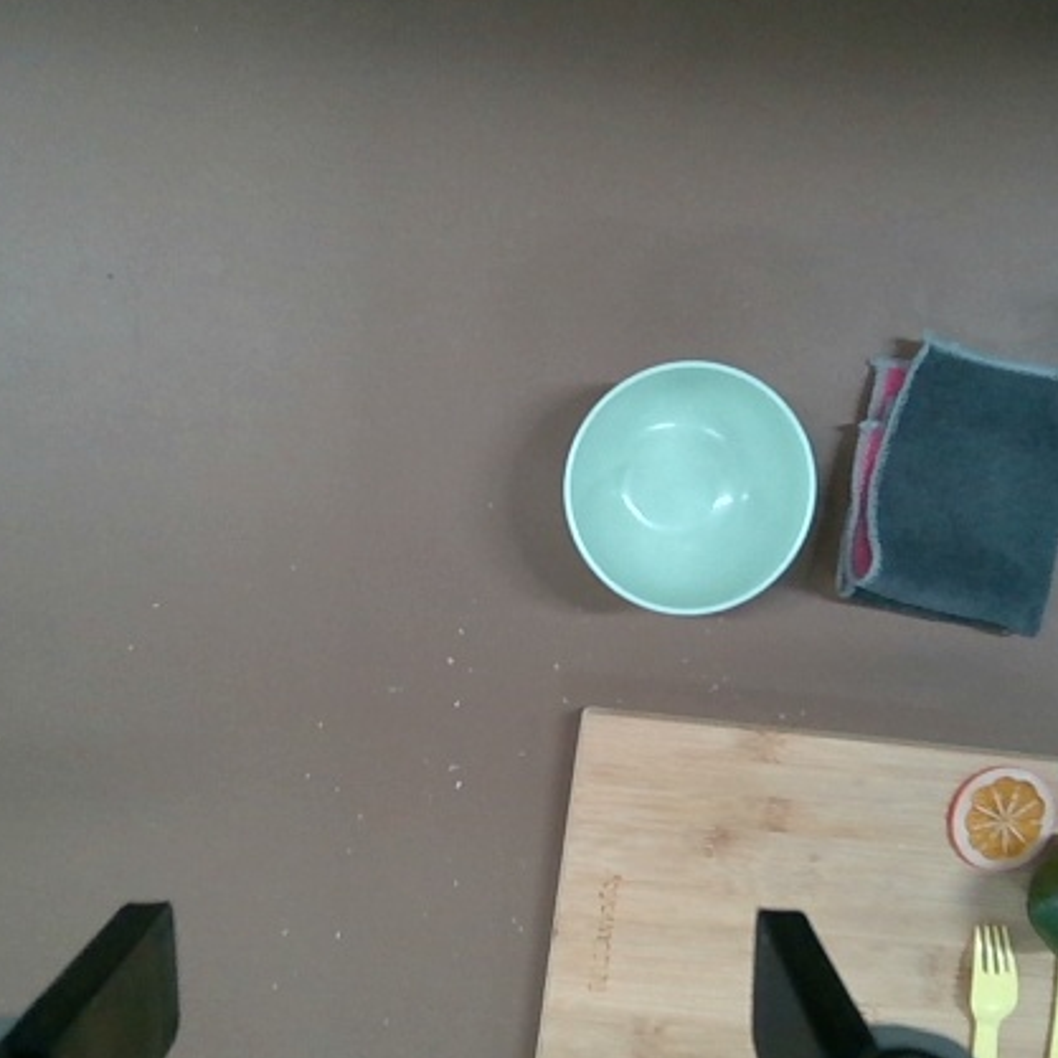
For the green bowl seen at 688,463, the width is 120 mm.
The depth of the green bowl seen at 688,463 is 501 mm.
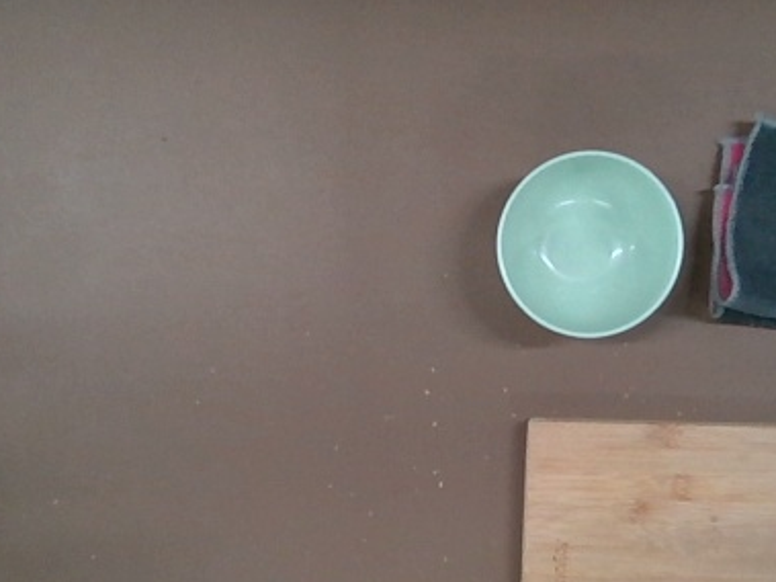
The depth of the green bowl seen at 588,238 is 548 mm.
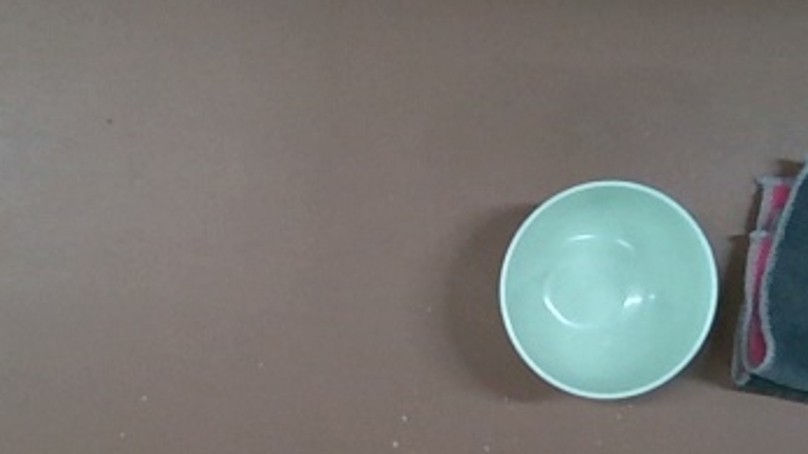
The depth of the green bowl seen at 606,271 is 532 mm.
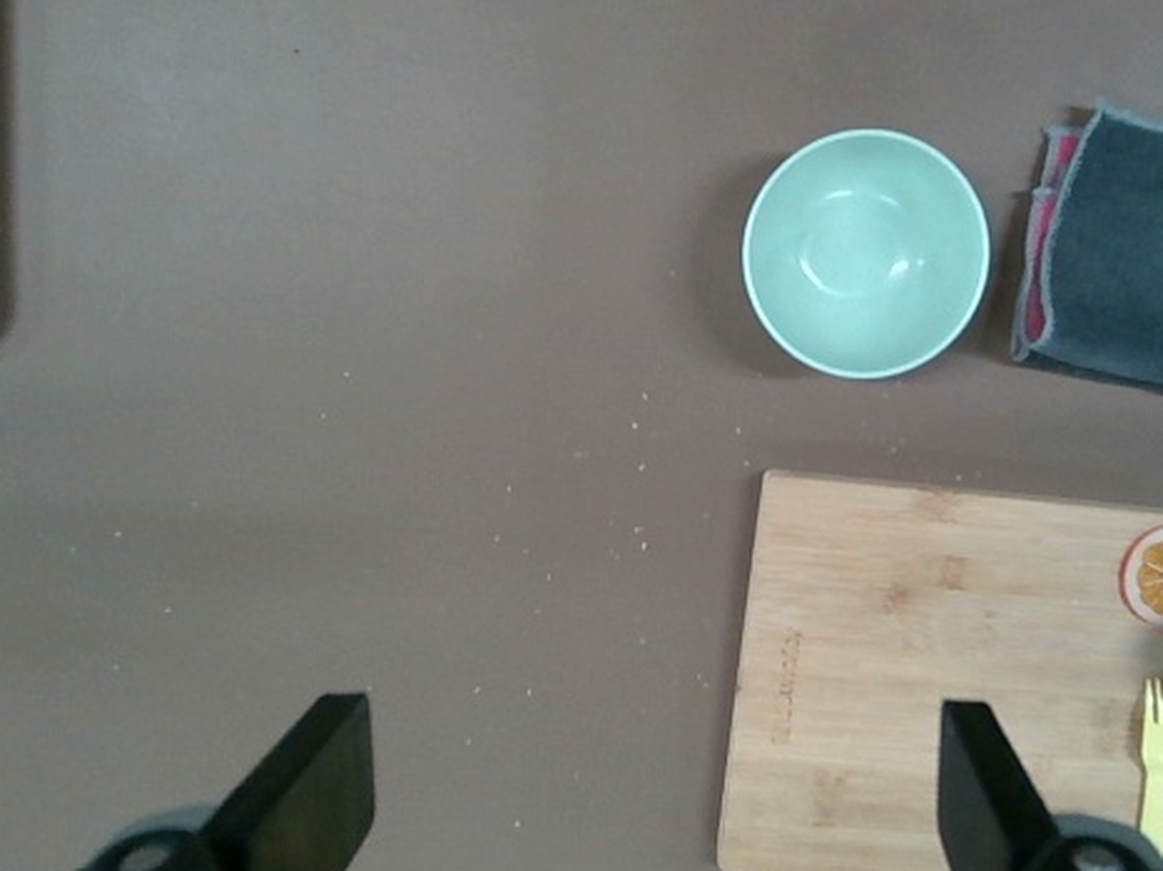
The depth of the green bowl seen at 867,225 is 501 mm.
